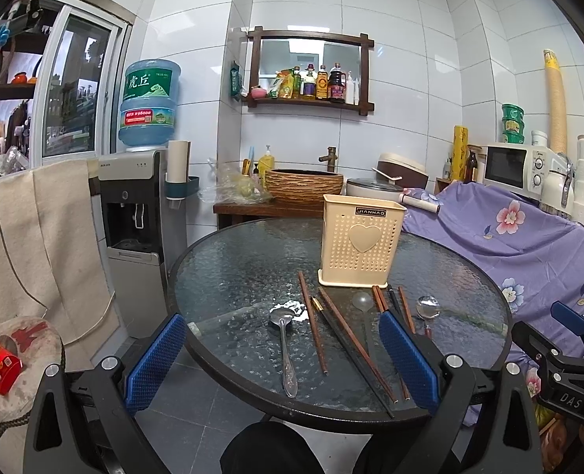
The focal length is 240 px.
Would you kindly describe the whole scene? A round, dark-topped table stands in a tiled kitchen, with several utensils laid out beside a cream holder. Behind it are a wooden-framed shelf of bottles, a basket and a large lidded pot, with a water dispenser to the left and a purple floral cloth to the right. Two dark gripper fingers with blue pads reach in from the bottom of the view.
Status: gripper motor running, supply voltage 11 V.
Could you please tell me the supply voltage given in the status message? The supply voltage is 11 V.
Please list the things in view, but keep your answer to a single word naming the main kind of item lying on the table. Utensils
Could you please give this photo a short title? Utensils on a round table
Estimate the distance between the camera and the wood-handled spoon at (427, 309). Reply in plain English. Its depth is about 333 mm.
